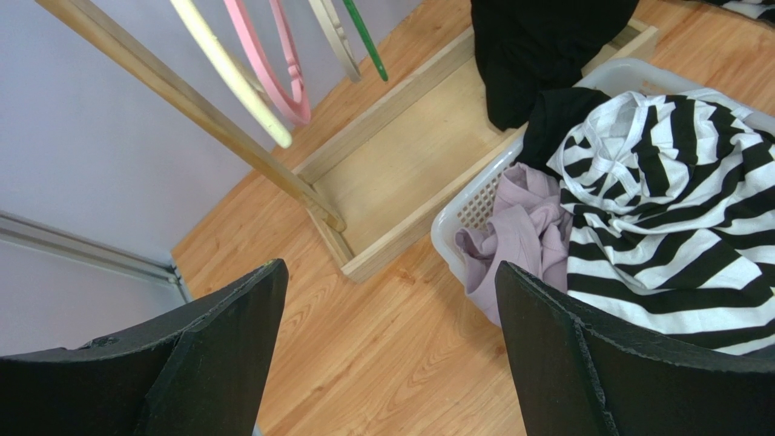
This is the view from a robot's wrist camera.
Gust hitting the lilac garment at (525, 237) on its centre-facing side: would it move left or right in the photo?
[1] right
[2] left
1
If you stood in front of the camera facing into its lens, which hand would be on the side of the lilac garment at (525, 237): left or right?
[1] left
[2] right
1
